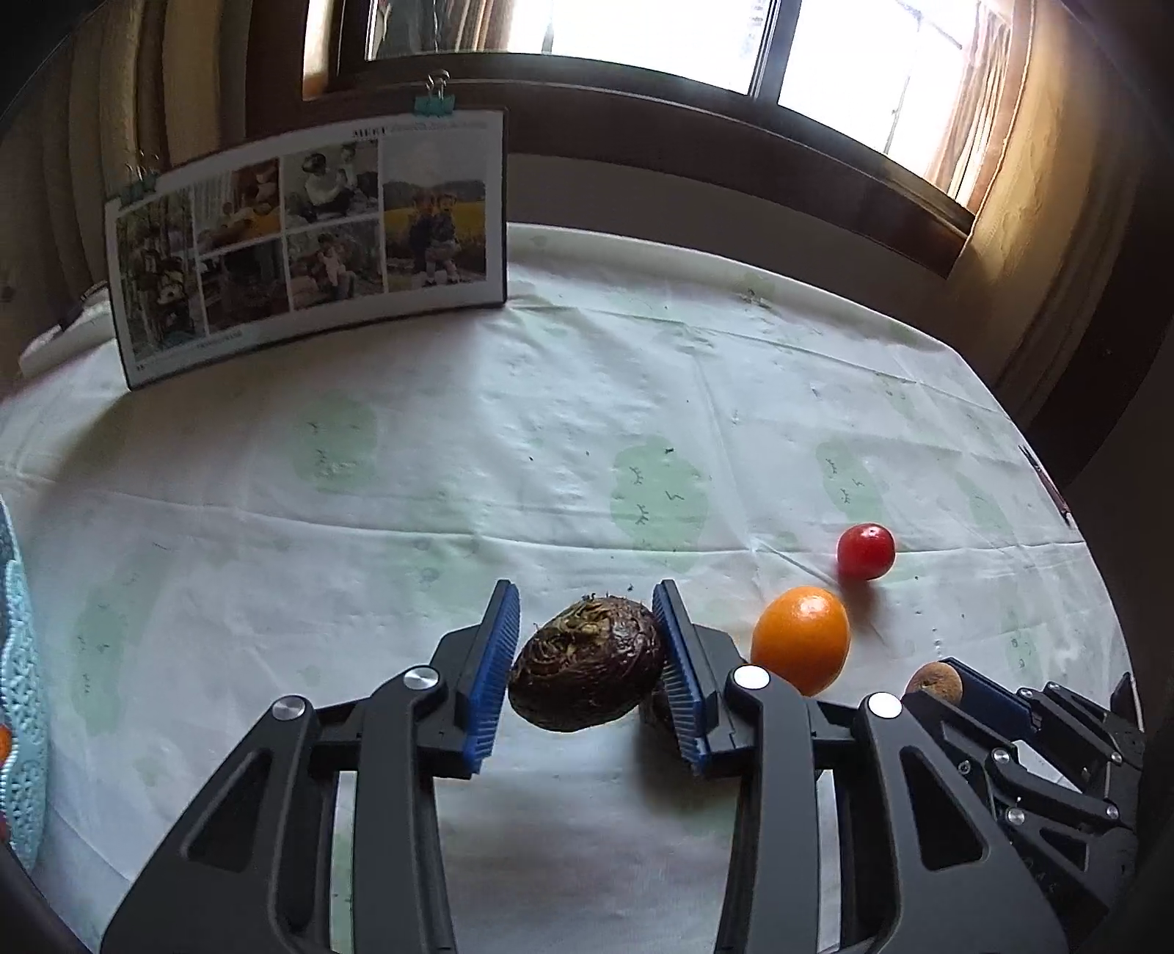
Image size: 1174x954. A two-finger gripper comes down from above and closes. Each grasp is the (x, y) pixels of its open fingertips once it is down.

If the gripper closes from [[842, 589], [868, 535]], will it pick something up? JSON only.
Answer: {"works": true}

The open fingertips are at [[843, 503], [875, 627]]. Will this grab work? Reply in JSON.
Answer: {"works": true}

